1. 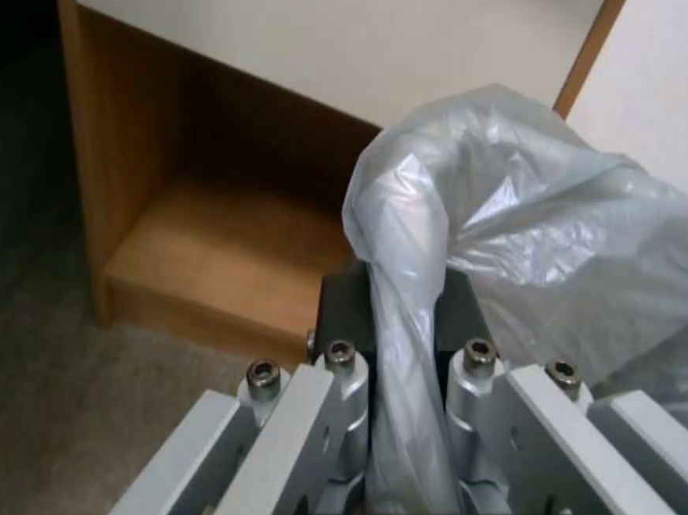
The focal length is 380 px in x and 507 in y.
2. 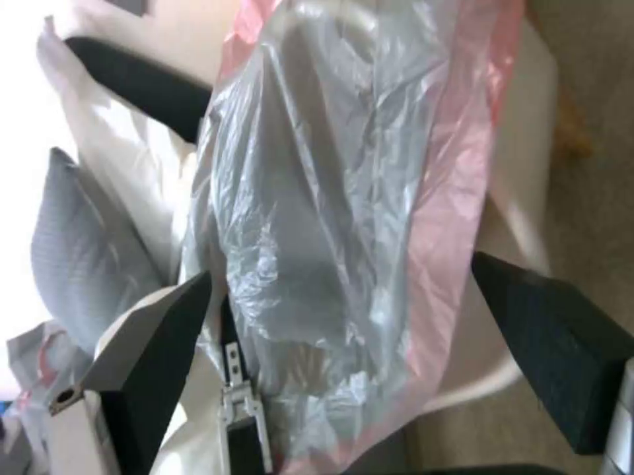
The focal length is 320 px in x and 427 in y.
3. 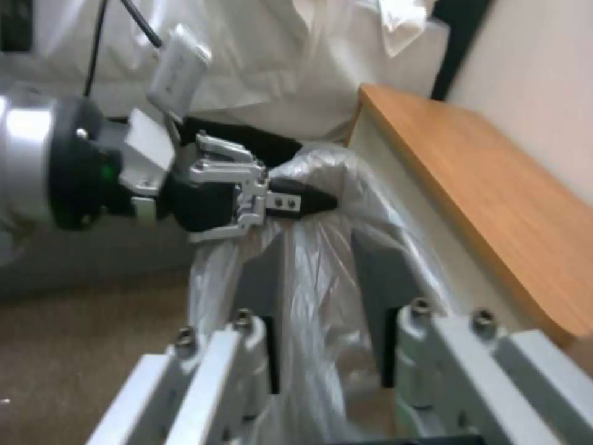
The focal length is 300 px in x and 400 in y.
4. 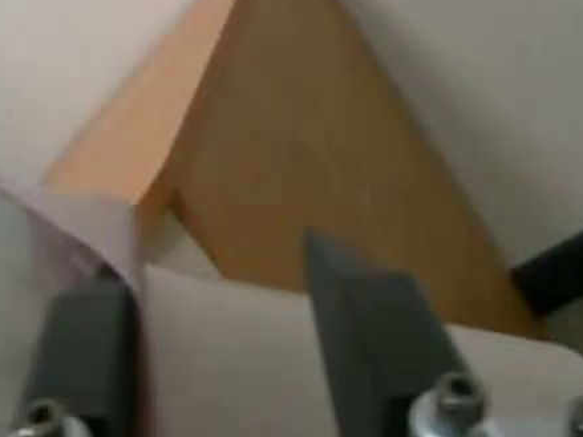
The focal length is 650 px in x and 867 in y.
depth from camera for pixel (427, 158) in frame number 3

0.381m

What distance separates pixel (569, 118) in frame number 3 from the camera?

0.502m

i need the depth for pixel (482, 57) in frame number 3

0.628m

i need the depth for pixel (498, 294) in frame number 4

0.662m

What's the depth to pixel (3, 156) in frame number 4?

0.753m

